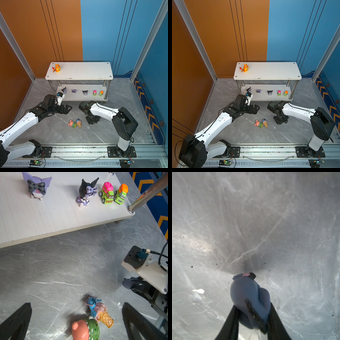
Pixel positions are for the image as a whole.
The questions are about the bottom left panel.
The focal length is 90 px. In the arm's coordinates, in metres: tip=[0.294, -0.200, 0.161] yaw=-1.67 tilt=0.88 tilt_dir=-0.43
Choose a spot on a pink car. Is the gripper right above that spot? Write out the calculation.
Pink car: pixel (106, 193)
Going straight down, the gripper lands at: (52, 298)
Error right in the image ≈ 0.116 m
Error up in the image ≈ 0.263 m
Image right, in the arm's axes = (cos(yaw), sin(yaw)) = (cos(-1.67), sin(-1.67)) = (-0.099, -0.995)
Image up, in the arm's axes = (-sin(yaw), cos(yaw)) = (0.995, -0.099)
Move = error right × image right + error up × image up = 0.116 × (-0.099, -0.995) + 0.263 × (0.995, -0.099) = (0.250, -0.141) m
Target = tip + move = (0.294, -0.200) + (0.250, -0.141) = (0.544, -0.341) m
Length of the move = √(0.250² + (-0.141)²) = 0.287 m
Lined up (within 0.02 m)? 0.287 ≥ 0.02, so no
